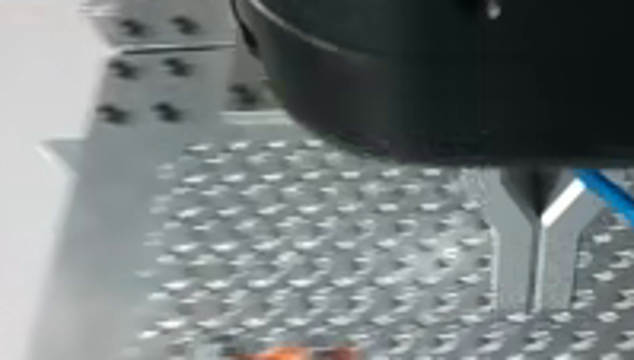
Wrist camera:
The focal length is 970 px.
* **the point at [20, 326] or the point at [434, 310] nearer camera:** the point at [434, 310]
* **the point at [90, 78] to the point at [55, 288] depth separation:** 0.129 m
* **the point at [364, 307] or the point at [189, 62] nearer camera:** the point at [364, 307]
